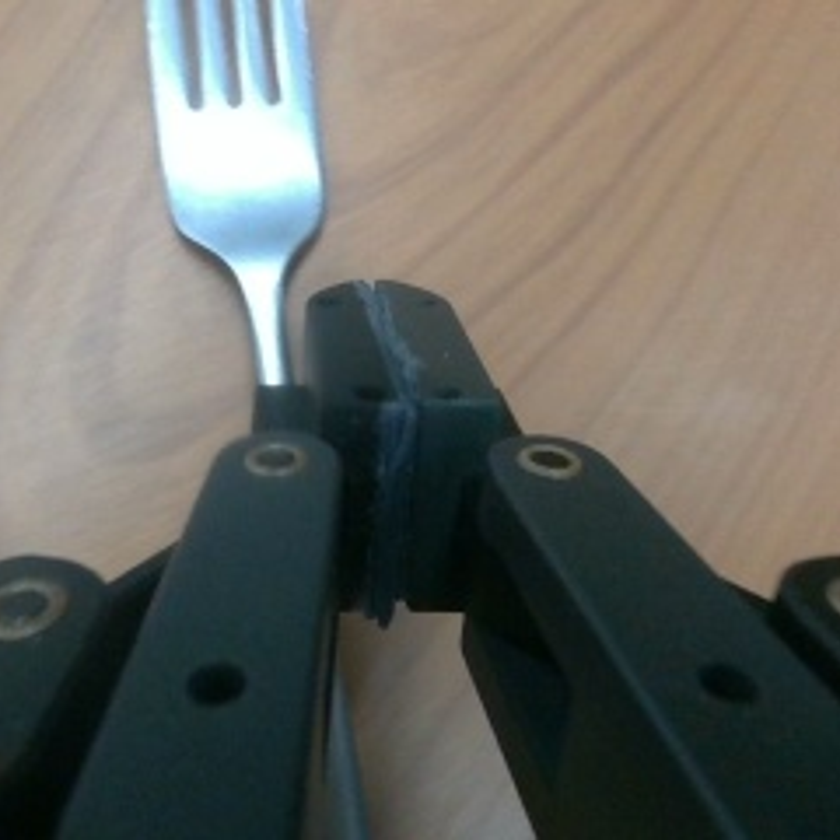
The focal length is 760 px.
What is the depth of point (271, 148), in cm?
11.4
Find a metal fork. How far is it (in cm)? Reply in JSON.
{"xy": [229, 43], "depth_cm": 11.6}
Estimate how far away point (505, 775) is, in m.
0.111
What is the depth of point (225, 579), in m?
0.062
